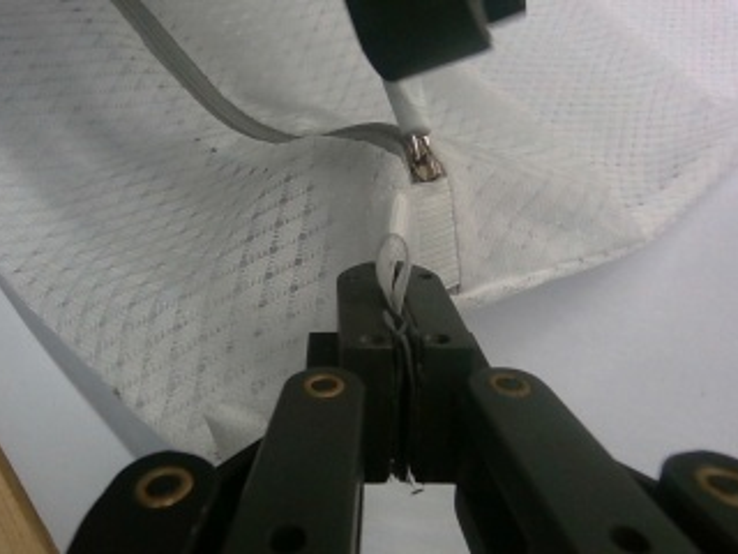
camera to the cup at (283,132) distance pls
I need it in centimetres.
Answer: not visible
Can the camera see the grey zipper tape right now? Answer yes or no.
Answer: yes
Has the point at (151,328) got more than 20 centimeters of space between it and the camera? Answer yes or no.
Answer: no
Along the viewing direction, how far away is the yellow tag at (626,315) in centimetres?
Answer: yellow tag not visible
